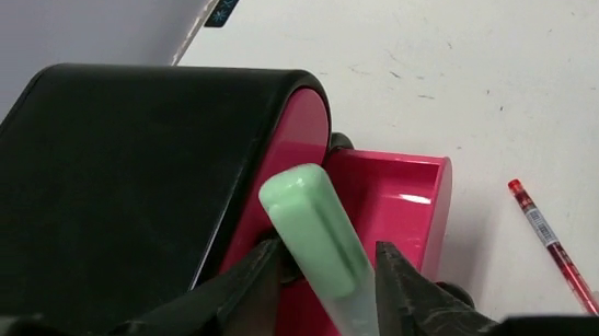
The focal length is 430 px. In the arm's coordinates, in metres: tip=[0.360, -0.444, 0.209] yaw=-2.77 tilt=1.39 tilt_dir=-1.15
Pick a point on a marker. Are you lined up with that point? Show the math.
Marker: pixel (589, 299)
Where the gripper would land, going straight down: (326, 250)
Gap right in the image ≈ 0.122 m
Gap up in the image ≈ 0.023 m (as if seen from straight overhead; perspective puts the point's pixel below the landing spot)
Image right, in the arm's axes = (cos(yaw), sin(yaw)) = (cos(-2.77), sin(-2.77)) = (-0.932, -0.363)
Image up, in the arm's axes = (-sin(yaw), cos(yaw)) = (0.363, -0.932)
Move = gap right · image right + gap up · image up = 0.122 · (-0.932, -0.363) + 0.023 · (0.363, -0.932) = (-0.105, -0.066) m
New position = tip + move = (0.360, -0.444) + (-0.105, -0.066) = (0.255, -0.510) m
Distance to move = √((-0.105)² + (-0.066)²) = 0.124 m
Lined up (within 0.02 m)? 0.124 ≥ 0.02, so no
